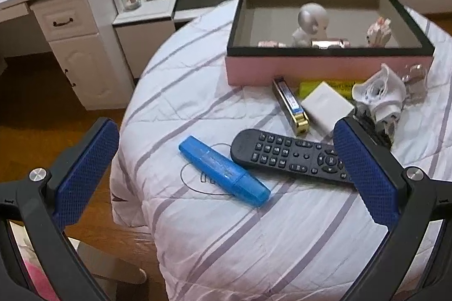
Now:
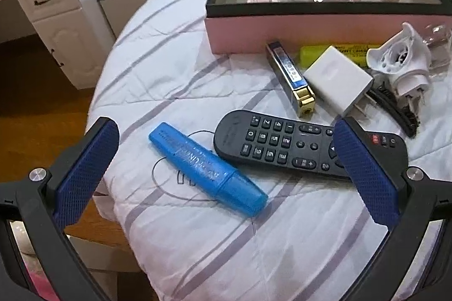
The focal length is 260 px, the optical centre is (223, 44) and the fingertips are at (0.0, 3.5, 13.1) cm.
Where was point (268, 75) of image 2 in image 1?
[273, 104]
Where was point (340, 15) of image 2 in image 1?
[333, 57]
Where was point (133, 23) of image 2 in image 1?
[160, 55]
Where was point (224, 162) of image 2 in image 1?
[238, 165]
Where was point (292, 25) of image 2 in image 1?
[293, 65]
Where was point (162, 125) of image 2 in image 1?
[189, 138]
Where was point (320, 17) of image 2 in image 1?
[317, 59]
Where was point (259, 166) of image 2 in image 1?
[264, 170]
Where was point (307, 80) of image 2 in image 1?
[303, 108]
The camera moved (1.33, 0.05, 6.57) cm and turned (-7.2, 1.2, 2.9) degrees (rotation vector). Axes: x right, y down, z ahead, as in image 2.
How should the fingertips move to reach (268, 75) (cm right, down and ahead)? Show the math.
In image 1: (273, 104)
Lens distortion: small
With the camera's turn undone = (273, 104) rotated by (7.2, -1.2, -2.9) degrees = (269, 68)
Parallax in y = 68 - 75 = -7 px, too small to triangulate
Depth ≈ 24.1 cm
Right of the camera ≈ 4.3 cm
Down from the camera ≈ 3.0 cm
Offset = (right, down, depth) - fingertips = (4.3, 3.0, 24.1) - (0.0, 3.5, 13.1) = (4.3, -0.5, 11.0) cm
If I closed now, would that point be between the fingertips? no
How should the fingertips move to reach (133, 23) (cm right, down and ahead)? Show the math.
In image 1: (160, 55)
Lens distortion: too large to triangulate
Depth ≈ 33.9 cm
Right of the camera ≈ -12.2 cm
Down from the camera ≈ -2.8 cm
Offset = (right, down, depth) - fingertips = (-12.2, -2.8, 33.9) - (0.0, 3.5, 13.1) = (-12.2, -6.3, 20.8) cm
If I closed now, would that point be between the fingertips? no
